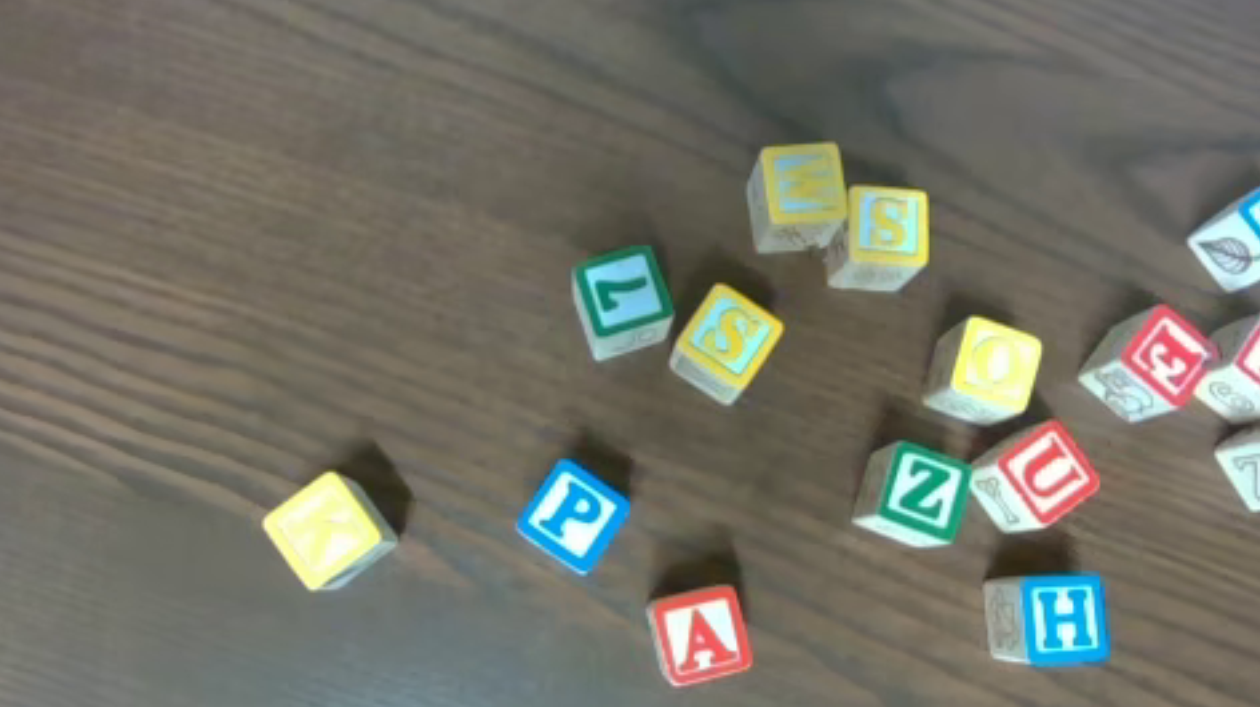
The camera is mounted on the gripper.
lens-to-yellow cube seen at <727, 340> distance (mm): 314
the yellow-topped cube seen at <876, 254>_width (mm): 35
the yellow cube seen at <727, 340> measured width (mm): 29
